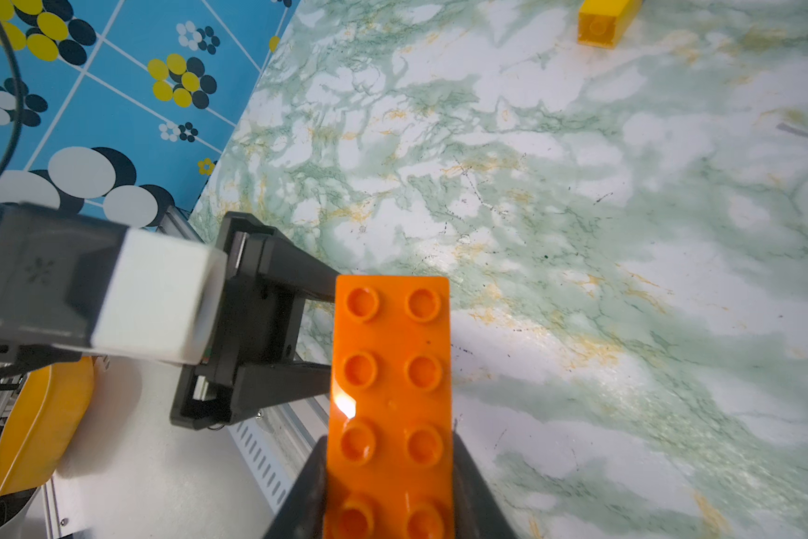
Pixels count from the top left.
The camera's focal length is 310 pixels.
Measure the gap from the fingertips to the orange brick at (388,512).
approx. 22 mm
